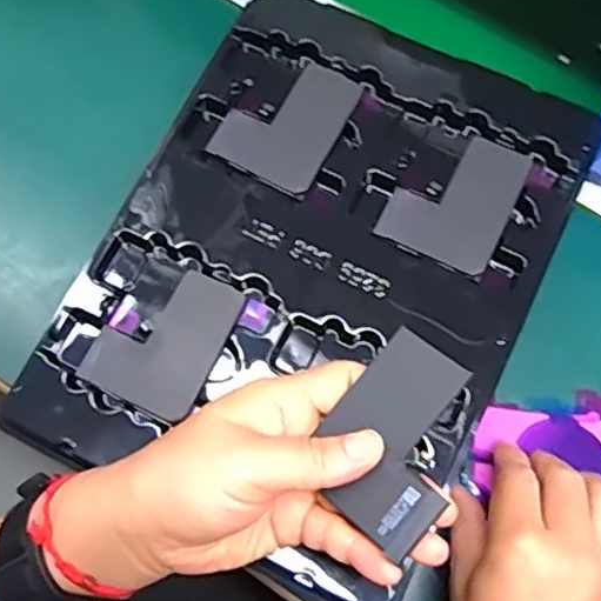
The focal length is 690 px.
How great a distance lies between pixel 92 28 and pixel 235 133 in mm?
184

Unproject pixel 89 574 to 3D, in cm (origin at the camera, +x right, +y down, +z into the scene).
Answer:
(-8.9, 11.6, 28.4)

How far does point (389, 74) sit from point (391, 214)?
80 mm

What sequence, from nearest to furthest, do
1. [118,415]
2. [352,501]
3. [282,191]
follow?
[352,501], [118,415], [282,191]

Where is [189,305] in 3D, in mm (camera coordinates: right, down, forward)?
(-57, 2, 354)

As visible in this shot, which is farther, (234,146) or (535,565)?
(234,146)

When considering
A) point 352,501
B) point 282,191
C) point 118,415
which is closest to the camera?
point 352,501

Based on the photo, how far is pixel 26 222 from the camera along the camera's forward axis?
43.3cm

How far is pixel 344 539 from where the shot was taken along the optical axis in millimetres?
280

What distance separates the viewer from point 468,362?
344 millimetres

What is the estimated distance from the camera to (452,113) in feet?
1.262

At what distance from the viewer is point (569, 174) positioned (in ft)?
1.236

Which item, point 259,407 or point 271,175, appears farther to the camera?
point 271,175

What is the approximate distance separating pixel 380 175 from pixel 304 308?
86 millimetres

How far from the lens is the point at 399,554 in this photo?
0.868 feet

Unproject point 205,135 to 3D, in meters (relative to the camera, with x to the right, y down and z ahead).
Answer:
(-0.053, -0.090, 0.380)

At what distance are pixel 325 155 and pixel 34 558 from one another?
0.248 metres

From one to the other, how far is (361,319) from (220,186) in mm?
105

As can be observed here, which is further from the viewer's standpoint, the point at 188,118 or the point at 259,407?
the point at 188,118

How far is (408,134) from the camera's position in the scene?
0.387 m

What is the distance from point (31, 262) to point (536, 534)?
1.063ft

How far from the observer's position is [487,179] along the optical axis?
377 millimetres

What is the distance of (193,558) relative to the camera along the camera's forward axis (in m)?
0.278
